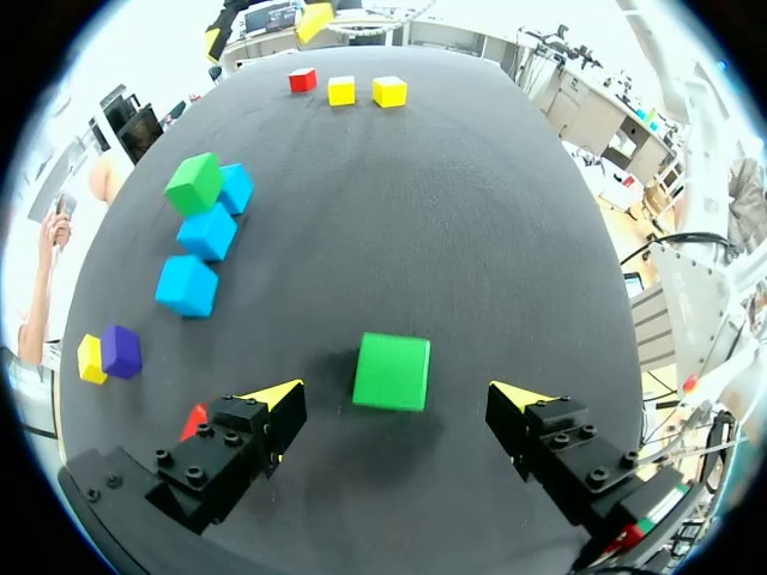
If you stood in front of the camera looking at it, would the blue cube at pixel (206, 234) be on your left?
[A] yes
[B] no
[B] no
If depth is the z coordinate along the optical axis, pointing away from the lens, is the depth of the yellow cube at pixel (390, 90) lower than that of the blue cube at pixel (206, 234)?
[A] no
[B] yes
[A] no
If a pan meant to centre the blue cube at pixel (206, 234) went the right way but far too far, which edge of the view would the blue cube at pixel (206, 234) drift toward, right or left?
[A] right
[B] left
[A] right
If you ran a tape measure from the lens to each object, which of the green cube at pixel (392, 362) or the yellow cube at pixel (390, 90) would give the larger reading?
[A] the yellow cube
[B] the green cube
[A] the yellow cube
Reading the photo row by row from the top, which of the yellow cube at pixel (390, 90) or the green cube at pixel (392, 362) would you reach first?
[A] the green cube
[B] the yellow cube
[B] the yellow cube
